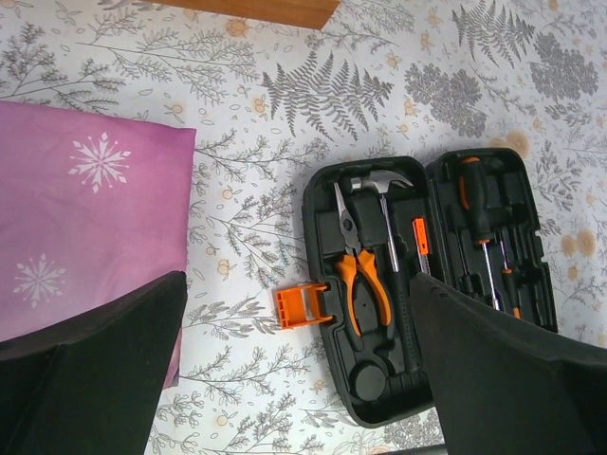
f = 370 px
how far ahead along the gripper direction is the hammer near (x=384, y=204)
18.4 cm
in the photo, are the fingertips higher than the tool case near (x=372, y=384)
yes
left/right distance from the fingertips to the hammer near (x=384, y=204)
right: 8.5 cm
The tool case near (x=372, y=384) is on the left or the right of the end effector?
right
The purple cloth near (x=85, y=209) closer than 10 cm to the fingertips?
no
